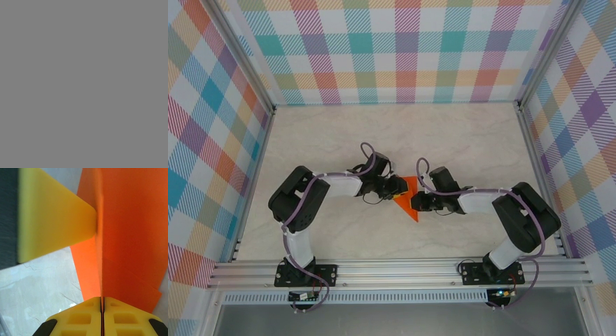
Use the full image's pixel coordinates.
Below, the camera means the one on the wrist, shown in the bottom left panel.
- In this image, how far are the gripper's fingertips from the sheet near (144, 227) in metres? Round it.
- Around 0.06 m, I'd say.
